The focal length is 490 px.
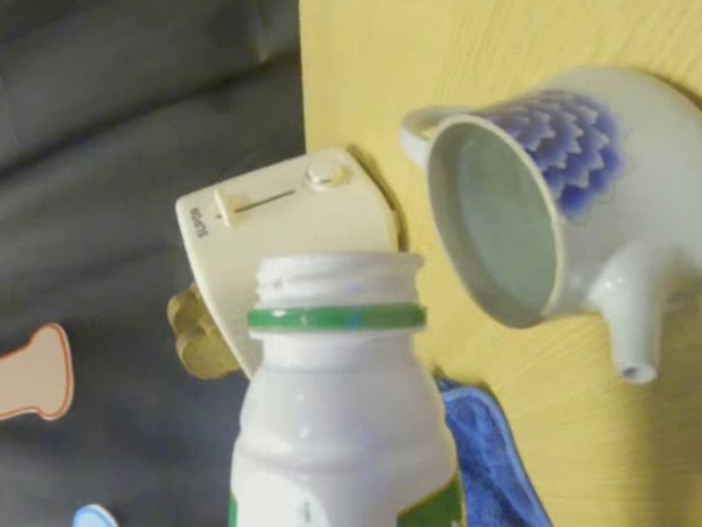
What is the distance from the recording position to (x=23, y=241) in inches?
25.98

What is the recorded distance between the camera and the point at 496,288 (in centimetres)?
13.7

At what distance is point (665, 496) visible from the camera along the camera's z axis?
0.17m

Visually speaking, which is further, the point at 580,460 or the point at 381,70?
the point at 381,70

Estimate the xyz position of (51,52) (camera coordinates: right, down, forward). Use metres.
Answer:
(-0.436, -0.394, 0.551)

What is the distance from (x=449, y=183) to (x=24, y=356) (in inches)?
25.86

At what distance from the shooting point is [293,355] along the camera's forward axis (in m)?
0.09

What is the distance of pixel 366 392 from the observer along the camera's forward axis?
3.56 inches

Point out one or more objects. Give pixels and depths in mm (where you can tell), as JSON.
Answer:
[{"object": "green neck ring", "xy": [338, 319]}, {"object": "blue cloth", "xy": [500, 493], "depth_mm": 319}]

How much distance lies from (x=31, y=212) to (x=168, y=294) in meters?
0.32

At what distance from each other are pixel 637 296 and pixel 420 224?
275 mm

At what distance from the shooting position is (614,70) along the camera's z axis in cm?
11.1

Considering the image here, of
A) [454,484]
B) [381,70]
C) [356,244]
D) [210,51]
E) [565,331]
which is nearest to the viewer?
[454,484]

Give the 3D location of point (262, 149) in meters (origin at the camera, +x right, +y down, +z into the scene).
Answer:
(-0.144, -0.220, 0.777)

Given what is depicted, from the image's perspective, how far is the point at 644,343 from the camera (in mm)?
91

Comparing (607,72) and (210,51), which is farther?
(210,51)

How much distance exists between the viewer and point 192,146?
28.85 inches
